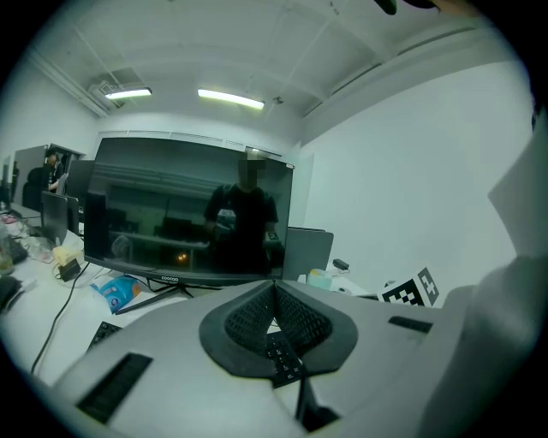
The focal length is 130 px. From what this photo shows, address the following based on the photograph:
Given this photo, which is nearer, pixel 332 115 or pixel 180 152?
pixel 180 152

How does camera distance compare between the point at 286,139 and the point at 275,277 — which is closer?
the point at 275,277

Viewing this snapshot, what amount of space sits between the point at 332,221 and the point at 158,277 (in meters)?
1.917

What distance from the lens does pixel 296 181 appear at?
2.825 meters

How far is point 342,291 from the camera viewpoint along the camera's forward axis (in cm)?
52.1

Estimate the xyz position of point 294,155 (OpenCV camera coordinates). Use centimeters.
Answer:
(43.7, -134.1, 257.6)

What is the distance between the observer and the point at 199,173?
295 mm

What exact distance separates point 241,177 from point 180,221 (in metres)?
0.195

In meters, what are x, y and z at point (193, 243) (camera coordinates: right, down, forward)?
(-0.204, 0.064, 0.294)

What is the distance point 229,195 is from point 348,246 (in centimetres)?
162.2

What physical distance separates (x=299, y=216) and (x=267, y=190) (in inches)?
86.93

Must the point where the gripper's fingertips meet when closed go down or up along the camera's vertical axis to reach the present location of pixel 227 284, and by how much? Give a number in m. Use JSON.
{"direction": "down", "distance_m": 0.129}

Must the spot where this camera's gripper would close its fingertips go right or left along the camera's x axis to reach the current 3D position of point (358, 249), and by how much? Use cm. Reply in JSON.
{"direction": "right", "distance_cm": 98.1}

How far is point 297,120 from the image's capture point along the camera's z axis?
3285mm

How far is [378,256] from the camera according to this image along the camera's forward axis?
111.5cm

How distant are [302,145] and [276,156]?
33.66 inches

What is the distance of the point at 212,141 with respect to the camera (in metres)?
2.598

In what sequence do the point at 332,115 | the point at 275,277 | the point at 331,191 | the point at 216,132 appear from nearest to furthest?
1. the point at 275,277
2. the point at 331,191
3. the point at 332,115
4. the point at 216,132

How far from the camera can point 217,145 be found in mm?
2652

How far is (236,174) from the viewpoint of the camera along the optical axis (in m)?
0.331

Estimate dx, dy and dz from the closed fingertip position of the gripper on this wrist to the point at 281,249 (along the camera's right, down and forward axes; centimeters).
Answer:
(1.3, 4.1, 27.3)

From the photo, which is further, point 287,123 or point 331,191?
point 287,123

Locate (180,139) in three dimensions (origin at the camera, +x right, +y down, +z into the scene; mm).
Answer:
(-2159, -1820, 2306)

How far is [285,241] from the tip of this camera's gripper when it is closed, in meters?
0.280

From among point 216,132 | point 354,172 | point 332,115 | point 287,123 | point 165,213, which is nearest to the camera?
point 165,213

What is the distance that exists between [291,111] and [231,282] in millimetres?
4435

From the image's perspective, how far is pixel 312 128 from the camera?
9.706 ft
